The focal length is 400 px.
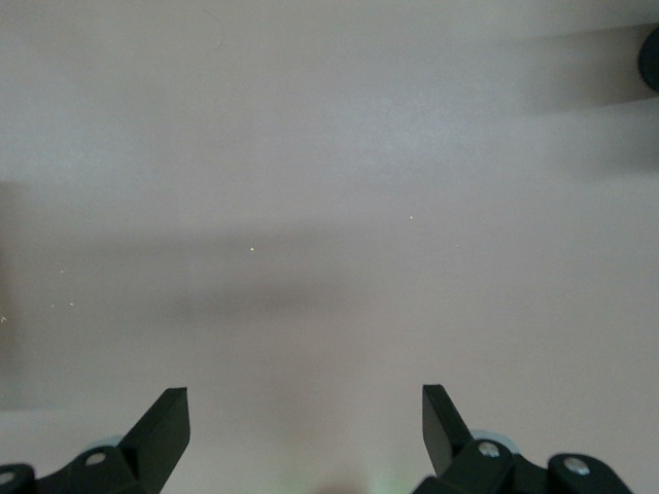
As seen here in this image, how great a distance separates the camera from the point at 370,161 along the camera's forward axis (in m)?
0.583

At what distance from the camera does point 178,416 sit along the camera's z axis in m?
0.142

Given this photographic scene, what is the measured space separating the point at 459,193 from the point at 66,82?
1.974 ft

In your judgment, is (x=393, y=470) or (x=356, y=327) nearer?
(x=356, y=327)

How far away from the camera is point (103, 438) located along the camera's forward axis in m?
0.691

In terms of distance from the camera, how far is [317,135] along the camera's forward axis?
580mm

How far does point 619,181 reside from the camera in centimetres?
57.2

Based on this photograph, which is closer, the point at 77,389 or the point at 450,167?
the point at 450,167

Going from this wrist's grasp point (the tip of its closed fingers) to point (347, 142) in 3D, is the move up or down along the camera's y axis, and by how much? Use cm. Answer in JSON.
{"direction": "up", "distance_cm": 21.4}

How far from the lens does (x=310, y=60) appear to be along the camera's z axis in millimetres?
562

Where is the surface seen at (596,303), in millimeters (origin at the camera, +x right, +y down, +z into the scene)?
(407, 84, 607)

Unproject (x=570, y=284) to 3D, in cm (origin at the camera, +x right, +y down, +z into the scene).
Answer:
(36.4, 5.5, 60.3)

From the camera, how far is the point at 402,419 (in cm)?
65.8

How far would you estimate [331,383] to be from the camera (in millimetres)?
651

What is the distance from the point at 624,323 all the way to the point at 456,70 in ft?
1.520

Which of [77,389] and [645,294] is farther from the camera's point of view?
[77,389]

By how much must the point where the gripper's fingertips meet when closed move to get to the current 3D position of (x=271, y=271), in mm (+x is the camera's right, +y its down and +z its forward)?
(-84, -25, 456)

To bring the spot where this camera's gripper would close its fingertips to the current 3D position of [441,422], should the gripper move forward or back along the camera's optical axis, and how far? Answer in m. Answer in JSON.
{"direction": "back", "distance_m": 0.042}

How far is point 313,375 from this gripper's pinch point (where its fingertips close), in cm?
50.8

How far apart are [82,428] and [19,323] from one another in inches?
8.30

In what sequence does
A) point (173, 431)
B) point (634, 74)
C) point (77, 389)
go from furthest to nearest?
point (77, 389) > point (634, 74) > point (173, 431)

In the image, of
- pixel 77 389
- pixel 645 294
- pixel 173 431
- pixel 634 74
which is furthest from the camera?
pixel 77 389

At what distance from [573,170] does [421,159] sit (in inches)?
8.64

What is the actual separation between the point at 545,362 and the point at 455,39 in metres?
0.507

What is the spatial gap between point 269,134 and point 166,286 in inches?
11.42

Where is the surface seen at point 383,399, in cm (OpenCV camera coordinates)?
(8.4, 24.8, 65.2)

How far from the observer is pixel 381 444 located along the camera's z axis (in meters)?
0.668
